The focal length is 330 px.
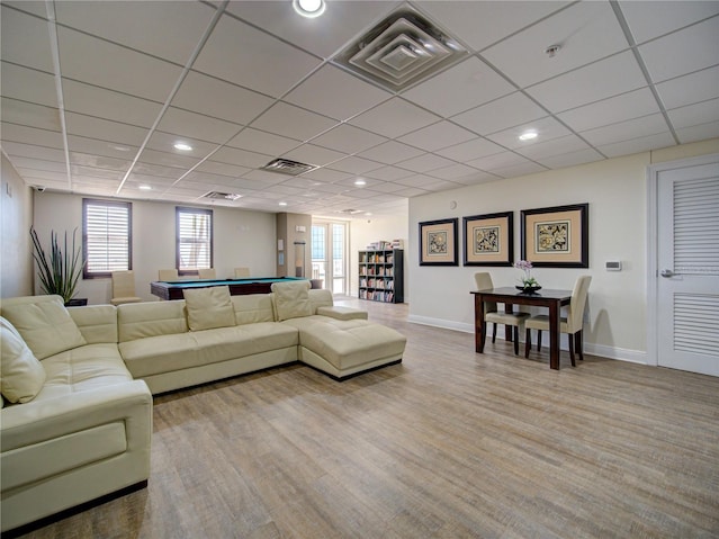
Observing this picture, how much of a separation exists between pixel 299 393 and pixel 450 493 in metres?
1.69

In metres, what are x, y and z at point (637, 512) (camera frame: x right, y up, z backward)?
(1.39, -1.21, -1.63)

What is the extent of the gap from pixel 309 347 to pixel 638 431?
2928mm

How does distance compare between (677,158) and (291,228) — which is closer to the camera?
(677,158)

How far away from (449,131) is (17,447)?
367 centimetres

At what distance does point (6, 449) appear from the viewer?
4.67 ft

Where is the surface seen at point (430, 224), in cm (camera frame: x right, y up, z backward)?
(134, 85, -619)

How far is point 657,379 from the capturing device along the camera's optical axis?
133 inches

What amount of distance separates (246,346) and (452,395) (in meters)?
2.14

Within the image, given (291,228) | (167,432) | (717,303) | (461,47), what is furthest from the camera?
(291,228)

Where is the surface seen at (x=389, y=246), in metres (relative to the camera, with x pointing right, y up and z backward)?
(0.87, 0.65, -9.42)

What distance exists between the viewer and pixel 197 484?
6.06ft

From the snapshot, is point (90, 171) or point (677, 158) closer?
point (677, 158)

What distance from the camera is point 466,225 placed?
5.61 metres

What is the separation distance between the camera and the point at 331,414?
2655mm

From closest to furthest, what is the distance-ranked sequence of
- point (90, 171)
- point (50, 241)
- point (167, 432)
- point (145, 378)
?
point (167, 432)
point (145, 378)
point (90, 171)
point (50, 241)

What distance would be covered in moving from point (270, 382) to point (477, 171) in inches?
153

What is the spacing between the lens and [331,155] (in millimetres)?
3969

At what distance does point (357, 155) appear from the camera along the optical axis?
3.96 m

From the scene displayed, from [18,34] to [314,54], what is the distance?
163 cm

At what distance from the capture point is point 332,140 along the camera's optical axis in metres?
3.45

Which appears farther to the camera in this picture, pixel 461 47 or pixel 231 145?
pixel 231 145

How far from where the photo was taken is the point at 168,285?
228 inches
